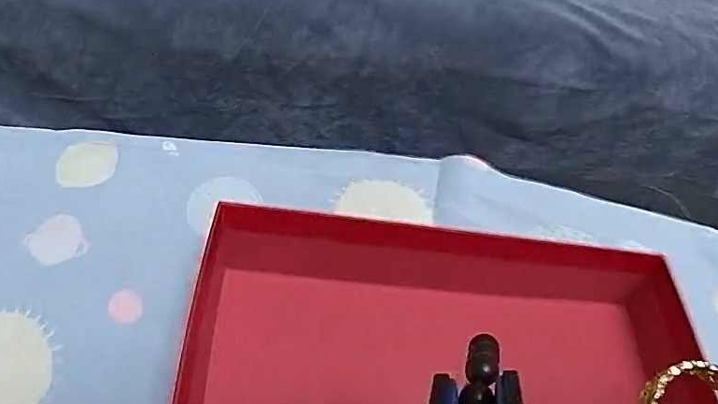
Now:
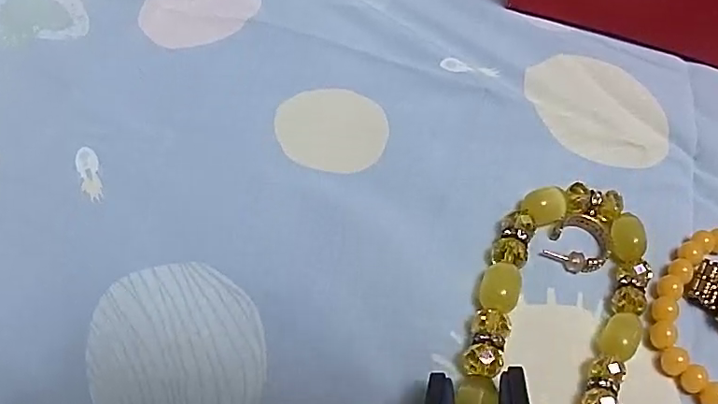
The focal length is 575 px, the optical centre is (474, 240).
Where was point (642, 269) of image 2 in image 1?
out of view
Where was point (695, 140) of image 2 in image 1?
out of view
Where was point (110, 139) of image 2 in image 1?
out of view
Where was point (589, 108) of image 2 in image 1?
out of view
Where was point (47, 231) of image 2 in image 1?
out of view
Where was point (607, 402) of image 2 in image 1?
out of view
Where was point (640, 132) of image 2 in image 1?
out of view
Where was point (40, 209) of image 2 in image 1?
out of view
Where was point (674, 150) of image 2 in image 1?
out of view
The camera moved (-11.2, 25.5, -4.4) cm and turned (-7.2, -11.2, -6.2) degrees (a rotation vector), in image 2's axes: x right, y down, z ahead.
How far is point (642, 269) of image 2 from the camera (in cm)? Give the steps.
In image 1: out of view, so can't triangulate
Estimated depth ≈ 15.7 cm
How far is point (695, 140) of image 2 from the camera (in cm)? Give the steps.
In image 1: out of view, so can't triangulate
Estimated depth ≈ 19.5 cm
